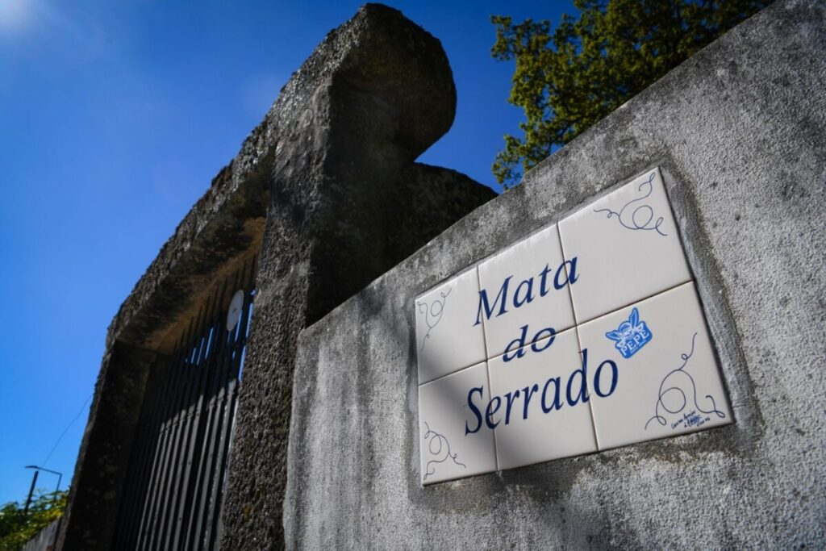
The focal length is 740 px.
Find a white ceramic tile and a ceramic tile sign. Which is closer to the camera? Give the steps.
White ceramic tile: pixel (653, 371), depth: about 81.5 cm
Ceramic tile sign: pixel (565, 344), depth: about 91.8 cm
Compare the depths: 81.5 < 91.8
Closer: white ceramic tile
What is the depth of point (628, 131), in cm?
95.1
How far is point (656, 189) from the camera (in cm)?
88.7
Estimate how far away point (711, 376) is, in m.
0.770
